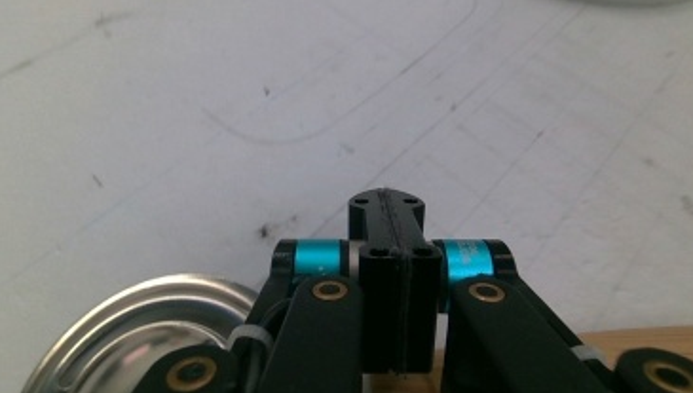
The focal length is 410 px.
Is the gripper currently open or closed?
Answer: Closed
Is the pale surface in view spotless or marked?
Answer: The pale surface is marked with scuffs and faint lines.
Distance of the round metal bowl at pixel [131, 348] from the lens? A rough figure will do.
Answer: about 10 centimetres
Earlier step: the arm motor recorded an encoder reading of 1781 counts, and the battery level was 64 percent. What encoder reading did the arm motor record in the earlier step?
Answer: 1781 counts
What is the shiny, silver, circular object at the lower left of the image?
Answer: A round metal dish or lid
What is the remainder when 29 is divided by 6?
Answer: 5
